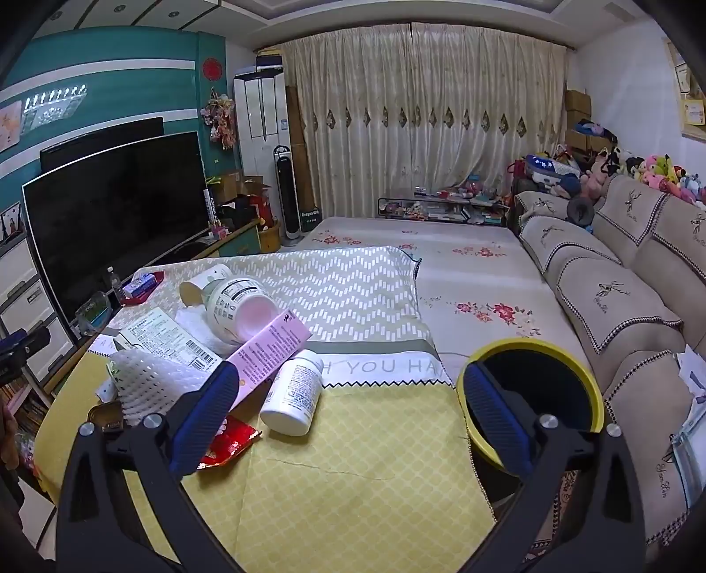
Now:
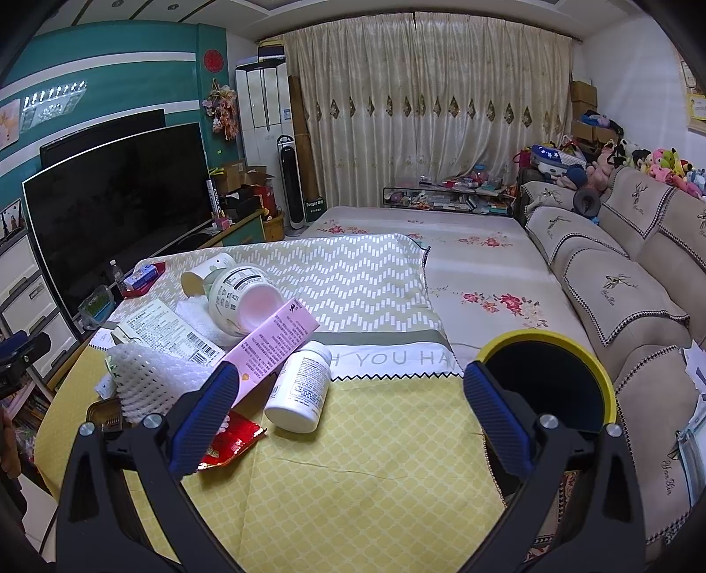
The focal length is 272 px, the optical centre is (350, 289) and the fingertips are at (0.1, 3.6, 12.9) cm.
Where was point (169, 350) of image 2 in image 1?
[169, 356]
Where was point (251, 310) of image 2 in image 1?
[247, 320]
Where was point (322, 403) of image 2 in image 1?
[314, 408]
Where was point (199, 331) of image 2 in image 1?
[198, 339]
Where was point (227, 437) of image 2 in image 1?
[224, 439]
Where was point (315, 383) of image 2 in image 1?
[307, 389]
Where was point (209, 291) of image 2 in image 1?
[208, 301]
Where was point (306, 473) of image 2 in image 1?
[299, 474]
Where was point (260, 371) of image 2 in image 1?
[255, 377]
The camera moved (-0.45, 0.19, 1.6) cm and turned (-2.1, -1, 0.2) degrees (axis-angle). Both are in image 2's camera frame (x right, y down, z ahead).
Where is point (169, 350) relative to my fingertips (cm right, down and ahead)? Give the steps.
In image 1: (169, 356)
Lens distortion: too large to triangulate
Depth by eye ≈ 23.4 cm
Right of the camera ≈ -19.0 cm
Down from the camera ≈ 6.4 cm
Offset = (right, down, depth) − fingertips = (-19.0, 6.4, 23.4) − (0.1, 3.6, 12.9) = (-19.1, 2.8, 10.5) cm
Between the fingers? no
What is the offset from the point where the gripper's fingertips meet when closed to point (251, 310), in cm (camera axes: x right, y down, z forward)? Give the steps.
In image 1: (247, 320)
Lens distortion: small
Corrected for the turn = (247, 320) rotated by (2.1, 1, -0.2) degrees = (253, 310)
Parallax in x = 253 − 251 = 2 px, too small to triangulate
Depth by eye ≈ 27.3 cm
Right of the camera ≈ -10.5 cm
Down from the camera ≈ 2.3 cm
Offset = (right, down, depth) − fingertips = (-10.5, 2.3, 27.3) − (0.1, 3.6, 12.9) = (-10.6, -1.3, 14.4) cm
Between the fingers? no
